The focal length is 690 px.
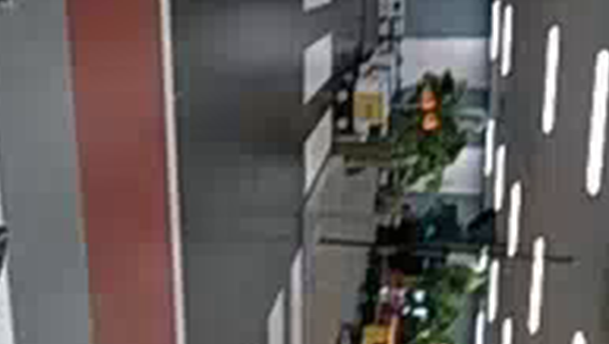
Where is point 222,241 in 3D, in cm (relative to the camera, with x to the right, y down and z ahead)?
(-50.4, 41.4, 417.3)

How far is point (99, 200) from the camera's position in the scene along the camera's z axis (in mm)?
2529

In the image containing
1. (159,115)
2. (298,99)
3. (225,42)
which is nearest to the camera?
(159,115)

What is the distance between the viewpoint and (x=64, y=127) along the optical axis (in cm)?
220.5

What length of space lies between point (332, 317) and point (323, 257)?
129.2 centimetres

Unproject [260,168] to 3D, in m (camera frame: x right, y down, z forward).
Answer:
(-0.335, -0.031, 5.080)

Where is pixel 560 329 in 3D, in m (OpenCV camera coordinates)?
(2.704, 1.663, 7.655)

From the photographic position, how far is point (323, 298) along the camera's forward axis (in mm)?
7884

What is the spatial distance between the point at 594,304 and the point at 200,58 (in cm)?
447.8

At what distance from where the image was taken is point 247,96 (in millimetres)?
4579

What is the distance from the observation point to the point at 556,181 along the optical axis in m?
8.087

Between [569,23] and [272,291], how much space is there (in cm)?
450.4

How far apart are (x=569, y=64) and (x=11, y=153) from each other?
678.9cm

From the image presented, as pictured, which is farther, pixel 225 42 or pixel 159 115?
pixel 225 42

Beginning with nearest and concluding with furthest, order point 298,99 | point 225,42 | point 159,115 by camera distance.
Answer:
point 159,115 < point 225,42 < point 298,99

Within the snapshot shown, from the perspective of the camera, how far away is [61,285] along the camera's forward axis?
2.263 metres

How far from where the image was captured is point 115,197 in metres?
2.655

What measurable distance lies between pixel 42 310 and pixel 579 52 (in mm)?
6341

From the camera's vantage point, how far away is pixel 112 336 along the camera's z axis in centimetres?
271.7

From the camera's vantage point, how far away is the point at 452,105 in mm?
9958

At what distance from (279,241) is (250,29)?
78.31 inches
